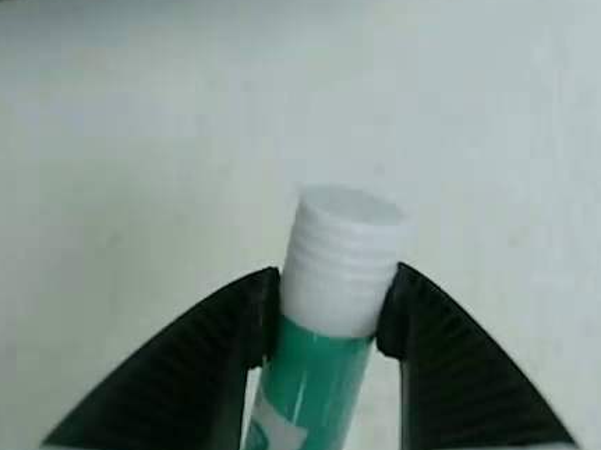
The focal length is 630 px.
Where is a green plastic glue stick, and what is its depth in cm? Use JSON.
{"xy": [343, 254], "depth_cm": 12.7}
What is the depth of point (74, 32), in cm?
41.2
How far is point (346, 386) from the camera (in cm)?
13.6
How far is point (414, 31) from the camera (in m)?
0.373
